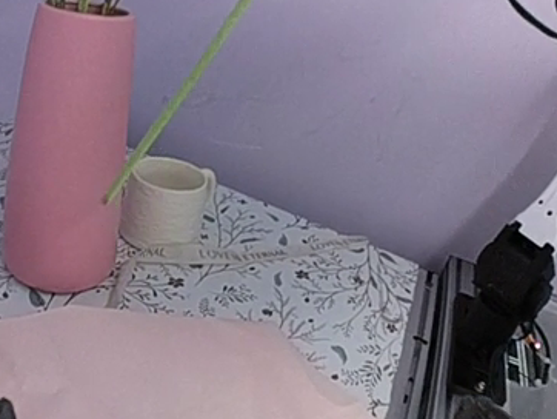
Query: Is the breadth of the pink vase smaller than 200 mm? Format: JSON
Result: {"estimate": true}
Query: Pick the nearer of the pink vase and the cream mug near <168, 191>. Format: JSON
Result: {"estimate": "pink vase"}
